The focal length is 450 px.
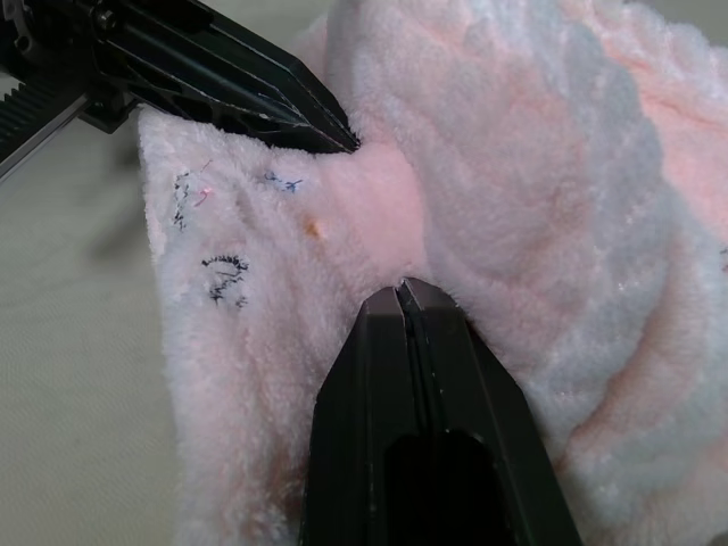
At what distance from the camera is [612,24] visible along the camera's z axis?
0.097m

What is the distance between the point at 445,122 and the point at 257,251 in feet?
0.146

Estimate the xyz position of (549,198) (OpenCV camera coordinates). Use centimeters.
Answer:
(2.9, -1.1, 6.8)

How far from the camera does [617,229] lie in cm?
6.5

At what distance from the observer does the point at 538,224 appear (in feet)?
0.225

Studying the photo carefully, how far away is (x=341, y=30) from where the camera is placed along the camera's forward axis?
0.389ft

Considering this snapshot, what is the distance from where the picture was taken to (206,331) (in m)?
0.072

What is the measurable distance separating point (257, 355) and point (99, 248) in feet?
0.292

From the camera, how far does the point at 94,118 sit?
131 millimetres

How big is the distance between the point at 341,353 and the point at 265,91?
7.6 centimetres

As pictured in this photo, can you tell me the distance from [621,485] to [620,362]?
0.061 ft

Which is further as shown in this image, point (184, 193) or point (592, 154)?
point (184, 193)

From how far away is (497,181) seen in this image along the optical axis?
74 millimetres

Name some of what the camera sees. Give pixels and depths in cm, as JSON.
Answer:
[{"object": "towel", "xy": [523, 182], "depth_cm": 7.0}]

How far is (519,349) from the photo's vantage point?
0.069 m

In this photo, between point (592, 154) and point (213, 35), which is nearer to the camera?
point (592, 154)

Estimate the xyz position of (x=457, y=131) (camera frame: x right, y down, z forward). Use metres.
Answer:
(0.019, -0.026, 0.084)
